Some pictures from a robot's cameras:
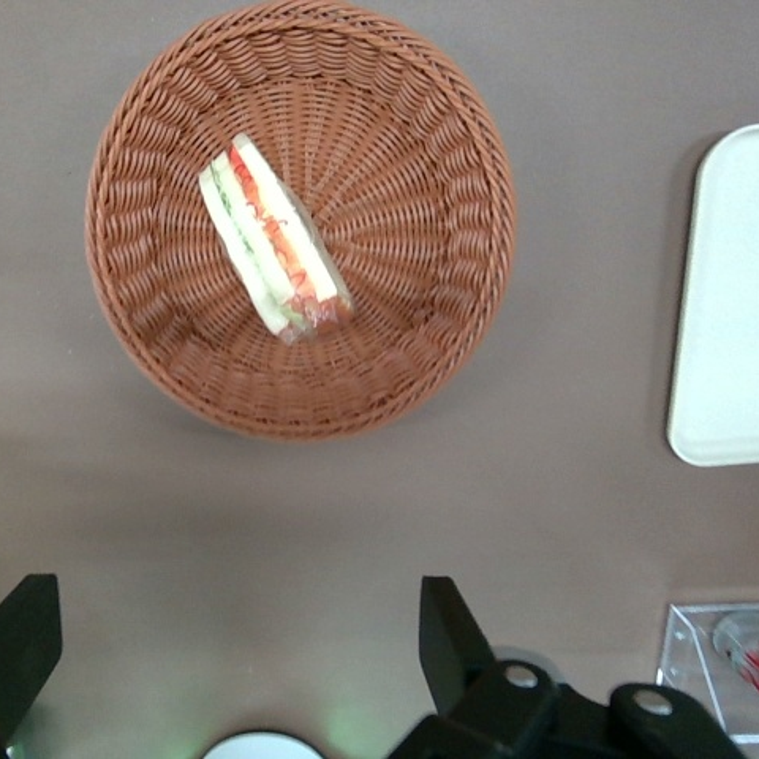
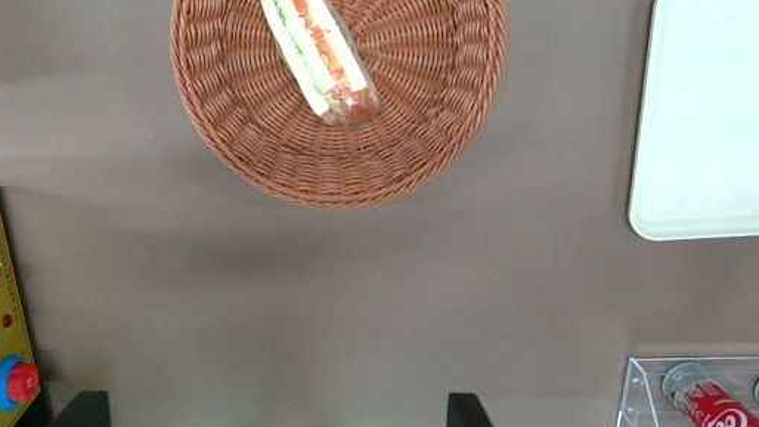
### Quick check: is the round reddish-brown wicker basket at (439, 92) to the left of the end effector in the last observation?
no

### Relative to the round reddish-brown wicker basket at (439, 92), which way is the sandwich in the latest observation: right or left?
left

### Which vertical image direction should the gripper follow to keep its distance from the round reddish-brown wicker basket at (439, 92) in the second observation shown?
down

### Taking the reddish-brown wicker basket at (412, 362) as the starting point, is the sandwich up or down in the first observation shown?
up

